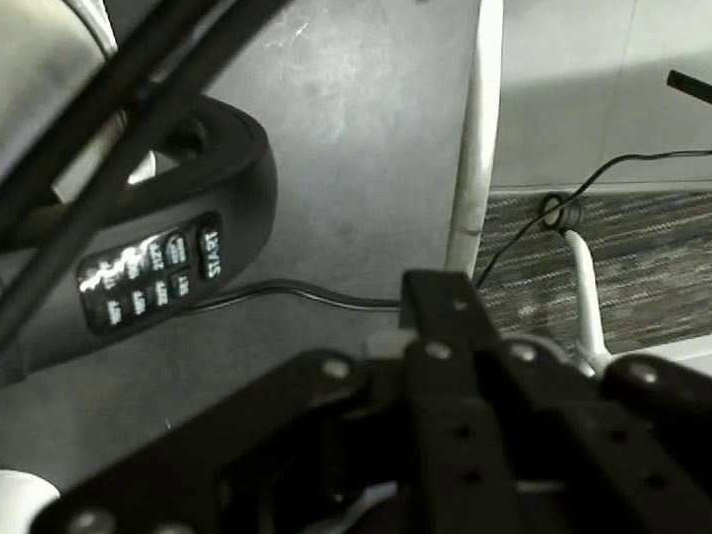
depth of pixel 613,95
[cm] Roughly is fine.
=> approx. 147 centimetres
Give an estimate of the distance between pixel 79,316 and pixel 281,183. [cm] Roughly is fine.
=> approx. 25 centimetres
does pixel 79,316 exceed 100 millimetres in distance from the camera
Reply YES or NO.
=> YES
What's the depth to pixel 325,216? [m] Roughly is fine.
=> approx. 0.46 metres
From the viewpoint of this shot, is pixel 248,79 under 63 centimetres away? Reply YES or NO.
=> YES
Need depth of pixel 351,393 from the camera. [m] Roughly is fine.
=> approx. 0.12 metres
